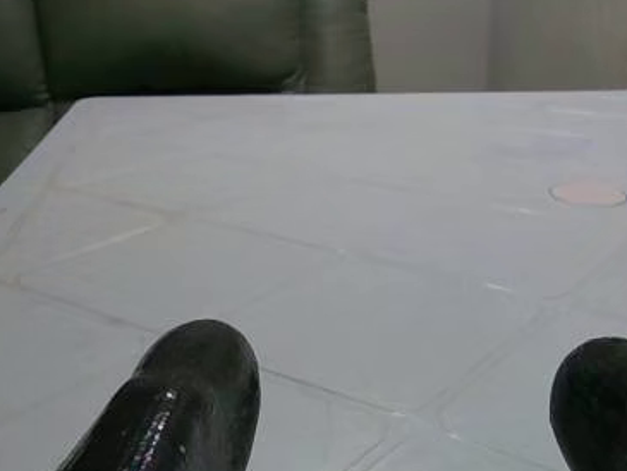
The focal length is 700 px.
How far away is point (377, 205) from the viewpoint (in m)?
0.448

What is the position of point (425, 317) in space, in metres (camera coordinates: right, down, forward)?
(0.049, 0.036, 0.305)

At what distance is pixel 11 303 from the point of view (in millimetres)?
335

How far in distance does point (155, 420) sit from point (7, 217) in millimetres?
423

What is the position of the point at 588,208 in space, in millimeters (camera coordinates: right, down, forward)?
(172, -17, 433)

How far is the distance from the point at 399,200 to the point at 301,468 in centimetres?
26.9

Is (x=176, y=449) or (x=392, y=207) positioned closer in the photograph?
(x=176, y=449)

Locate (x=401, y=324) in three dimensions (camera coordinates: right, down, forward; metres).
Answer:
(0.038, 0.038, 0.299)

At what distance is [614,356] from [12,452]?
0.203 m

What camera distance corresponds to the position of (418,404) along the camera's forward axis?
24.2cm

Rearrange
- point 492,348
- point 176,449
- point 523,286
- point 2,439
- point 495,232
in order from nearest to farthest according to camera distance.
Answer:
point 176,449 → point 2,439 → point 492,348 → point 523,286 → point 495,232

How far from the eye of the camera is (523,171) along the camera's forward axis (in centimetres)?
51.6

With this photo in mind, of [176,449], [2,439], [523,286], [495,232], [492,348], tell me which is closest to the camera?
[176,449]

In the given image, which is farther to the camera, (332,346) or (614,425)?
(332,346)

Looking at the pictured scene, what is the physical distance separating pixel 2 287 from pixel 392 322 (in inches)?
7.63

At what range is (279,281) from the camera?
1.141 ft

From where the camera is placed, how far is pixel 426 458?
0.215 m

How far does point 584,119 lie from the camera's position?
2.299 ft

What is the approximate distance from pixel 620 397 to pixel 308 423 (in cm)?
16.4

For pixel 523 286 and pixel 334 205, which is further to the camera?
pixel 334 205

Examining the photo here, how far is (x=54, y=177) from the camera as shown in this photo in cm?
53.0

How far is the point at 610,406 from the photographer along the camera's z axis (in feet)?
0.274

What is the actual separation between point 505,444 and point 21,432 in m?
0.163
